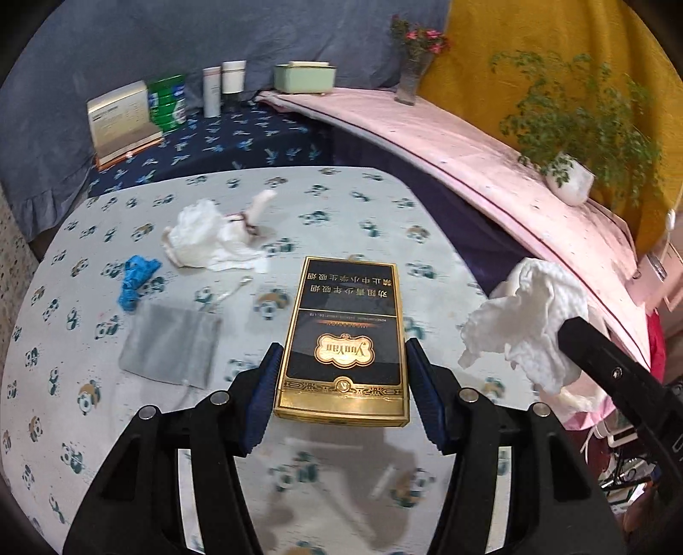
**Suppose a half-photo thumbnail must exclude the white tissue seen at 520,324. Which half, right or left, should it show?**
left

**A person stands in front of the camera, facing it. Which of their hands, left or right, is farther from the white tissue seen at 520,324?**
right

